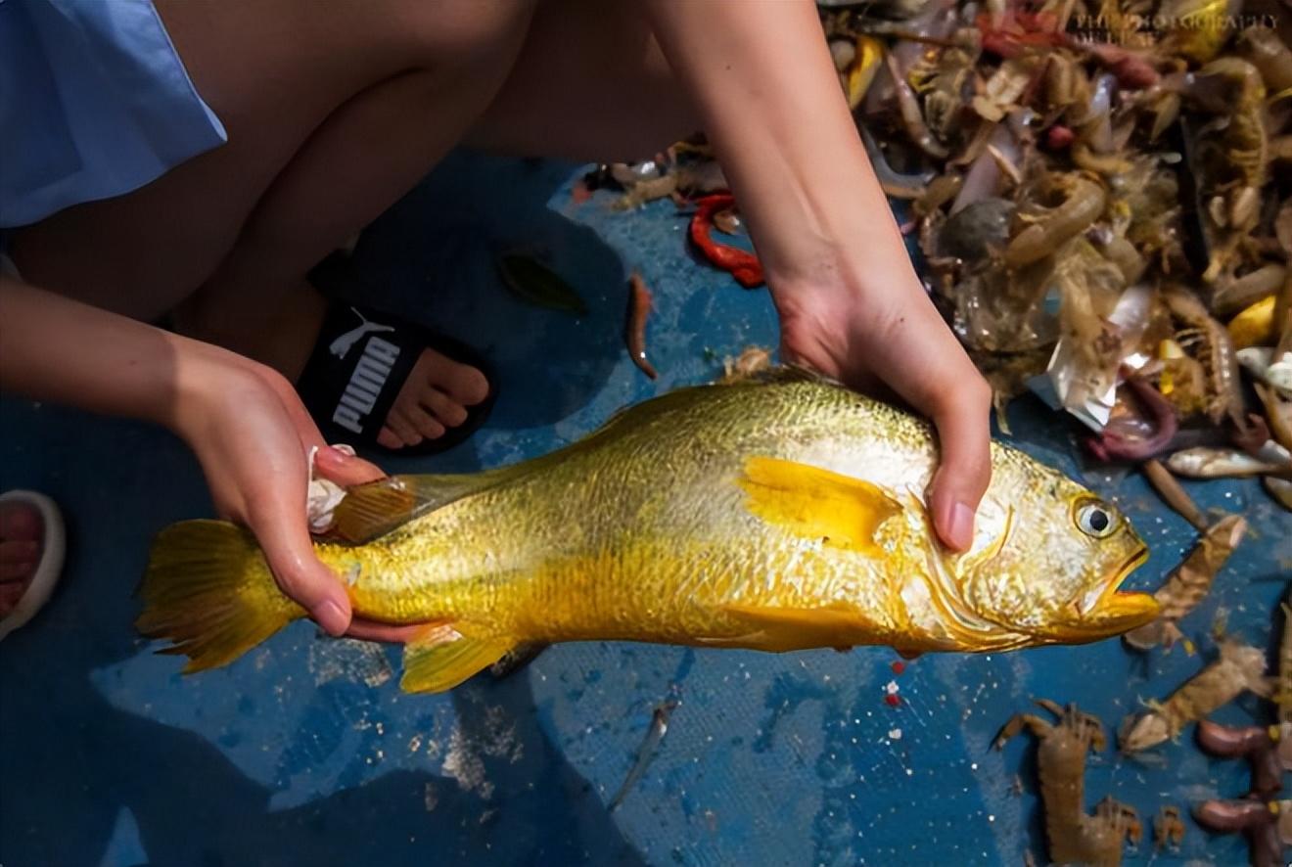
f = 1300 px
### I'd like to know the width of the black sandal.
9.6 centimeters.

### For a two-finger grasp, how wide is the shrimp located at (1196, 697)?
2.5 centimeters.

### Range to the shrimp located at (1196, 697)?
83.2 centimeters.

